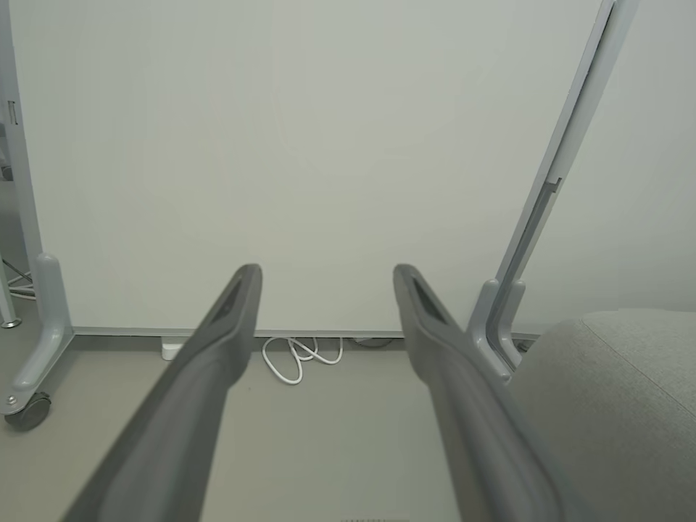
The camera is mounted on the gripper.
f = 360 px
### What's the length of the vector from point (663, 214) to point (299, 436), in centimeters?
101.9

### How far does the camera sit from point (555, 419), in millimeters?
555

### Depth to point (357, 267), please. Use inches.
30.7

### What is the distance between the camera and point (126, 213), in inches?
24.7

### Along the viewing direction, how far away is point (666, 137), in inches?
30.6

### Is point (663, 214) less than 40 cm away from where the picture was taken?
No.

